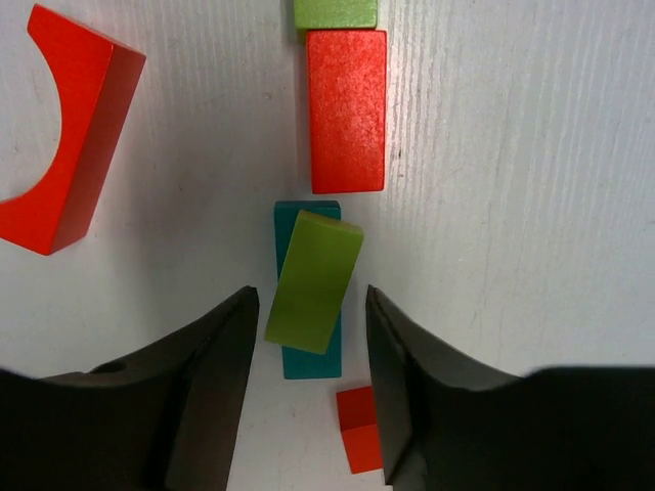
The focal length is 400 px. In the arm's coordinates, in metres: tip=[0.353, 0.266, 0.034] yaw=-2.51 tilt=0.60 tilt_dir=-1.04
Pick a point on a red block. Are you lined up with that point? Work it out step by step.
Red block: pixel (346, 60)
Spot straight below the gripper: (310, 296)
Error right in the picture ~ 0.011 m
Error up in the picture ~ 0.080 m
Picture right, in the arm's axes = (cos(yaw), sin(yaw)) = (cos(-2.51), sin(-2.51)) = (-0.807, -0.590)
Picture up, in the arm's axes = (-sin(yaw), cos(yaw)) = (0.590, -0.807)
Move = error right * picture right + error up * picture up = 0.011 * (-0.807, -0.590) + 0.080 * (0.590, -0.807) = (0.038, -0.071) m
Target = tip + move = (0.353, 0.266) + (0.038, -0.071) = (0.391, 0.195) m
Length of the move = sqrt(0.038**2 + (-0.071)**2) = 0.081 m
Lined up (within 0.02 m)? 0.081 >= 0.02, so no
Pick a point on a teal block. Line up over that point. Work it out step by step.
Teal block: pixel (303, 365)
Spot straight below the gripper: (310, 296)
Error right in the picture ~ -0.003 m
Error up in the picture ~ -0.036 m
Picture right, in the arm's axes = (cos(yaw), sin(yaw)) = (cos(-2.51), sin(-2.51)) = (-0.807, -0.590)
Picture up, in the arm's axes = (-sin(yaw), cos(yaw)) = (0.590, -0.807)
Move = error right * picture right + error up * picture up = -0.003 * (-0.807, -0.590) + (-0.036) * (0.590, -0.807) = (-0.019, 0.031) m
Target = tip + move = (0.353, 0.266) + (-0.019, 0.031) = (0.334, 0.297) m
Length of the move = sqrt((-0.019)**2 + 0.031**2) = 0.036 m
Lined up before moving (within 0.02 m)? 0.036 >= 0.02, so no
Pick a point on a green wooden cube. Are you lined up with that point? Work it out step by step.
Green wooden cube: pixel (323, 250)
Spot straight below the gripper: (310, 296)
Error right in the picture ~ 0.005 m
Error up in the picture ~ 0.019 m
Picture right, in the arm's axes = (cos(yaw), sin(yaw)) = (cos(-2.51), sin(-2.51)) = (-0.807, -0.590)
Picture up, in the arm's axes = (-sin(yaw), cos(yaw)) = (0.590, -0.807)
Move = error right * picture right + error up * picture up = 0.005 * (-0.807, -0.590) + 0.019 * (0.590, -0.807) = (0.007, -0.018) m
Target = tip + move = (0.353, 0.266) + (0.007, -0.018) = (0.360, 0.248) m
Length of the move = sqrt(0.007**2 + (-0.018)**2) = 0.019 m
Lined up (within 0.02 m)? 0.019 < 0.02, so yes
